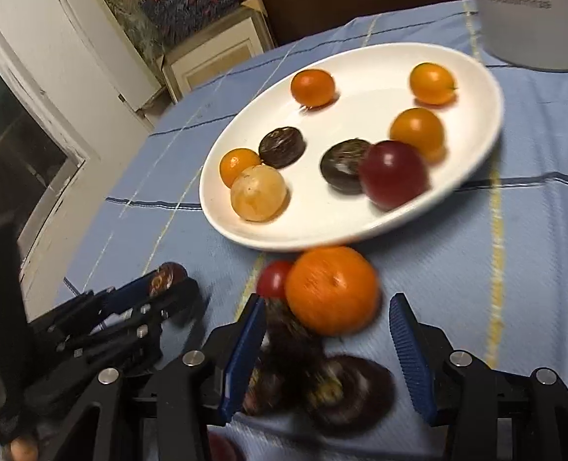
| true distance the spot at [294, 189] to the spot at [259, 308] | 0.138 m |
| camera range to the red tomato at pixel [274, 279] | 0.168 m |
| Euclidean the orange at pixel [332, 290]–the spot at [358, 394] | 0.049 m |
